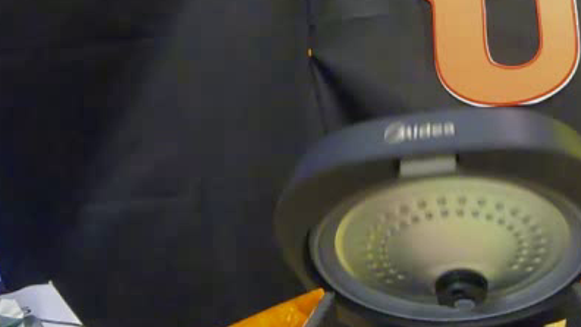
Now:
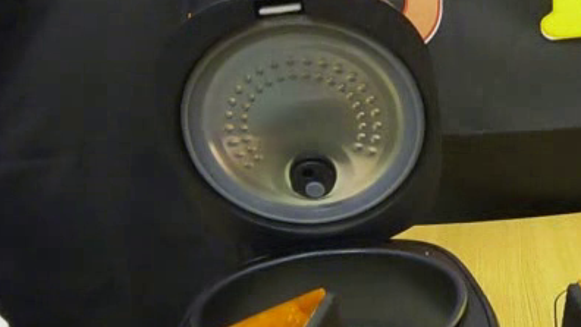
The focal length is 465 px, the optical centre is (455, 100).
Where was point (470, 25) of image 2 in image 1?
out of view
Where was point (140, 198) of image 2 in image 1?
[262, 238]
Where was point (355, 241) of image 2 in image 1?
out of view
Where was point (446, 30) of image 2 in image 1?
out of view
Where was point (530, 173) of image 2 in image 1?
out of view
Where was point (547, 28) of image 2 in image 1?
out of view
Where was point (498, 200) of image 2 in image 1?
out of view
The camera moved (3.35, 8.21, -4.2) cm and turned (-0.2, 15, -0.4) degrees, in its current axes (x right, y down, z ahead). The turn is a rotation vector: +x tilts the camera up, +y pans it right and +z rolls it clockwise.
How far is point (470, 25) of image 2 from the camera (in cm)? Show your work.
In image 1: out of view, so can't triangulate
Depth ≈ 79.0 cm
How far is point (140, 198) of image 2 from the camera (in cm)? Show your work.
In image 1: (262, 238)
Lens distortion: too large to triangulate
Depth ≈ 73.6 cm
